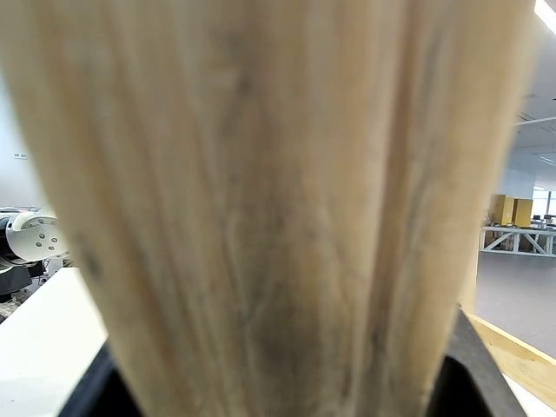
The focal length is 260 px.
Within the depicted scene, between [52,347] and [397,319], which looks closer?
[397,319]

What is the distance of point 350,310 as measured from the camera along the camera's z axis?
5.0 centimetres

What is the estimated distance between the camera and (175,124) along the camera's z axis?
4.1cm

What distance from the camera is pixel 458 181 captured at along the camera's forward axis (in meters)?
0.045

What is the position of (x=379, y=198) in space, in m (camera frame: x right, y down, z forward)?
(0.016, -0.004, 0.045)

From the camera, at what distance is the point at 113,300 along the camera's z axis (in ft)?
0.158

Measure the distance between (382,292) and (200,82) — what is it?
0.047m

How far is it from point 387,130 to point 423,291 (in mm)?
30

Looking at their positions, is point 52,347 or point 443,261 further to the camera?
point 52,347

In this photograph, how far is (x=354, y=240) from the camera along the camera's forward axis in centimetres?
4.6

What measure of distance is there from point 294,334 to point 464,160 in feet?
0.143

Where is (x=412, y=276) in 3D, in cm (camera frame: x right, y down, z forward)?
(2.3, 1.0, 4.9)

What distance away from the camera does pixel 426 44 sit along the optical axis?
4.0 centimetres

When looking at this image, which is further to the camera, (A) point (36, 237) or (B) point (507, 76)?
(A) point (36, 237)

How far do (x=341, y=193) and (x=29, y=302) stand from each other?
2.411 feet

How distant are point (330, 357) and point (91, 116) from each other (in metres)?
0.059

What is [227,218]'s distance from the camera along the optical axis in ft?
0.148

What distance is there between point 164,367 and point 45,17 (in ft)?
0.200

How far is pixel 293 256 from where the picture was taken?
0.047 meters

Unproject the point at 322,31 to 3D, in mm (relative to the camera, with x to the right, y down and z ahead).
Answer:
(5, -27, 38)

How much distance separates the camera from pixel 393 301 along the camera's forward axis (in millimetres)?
50
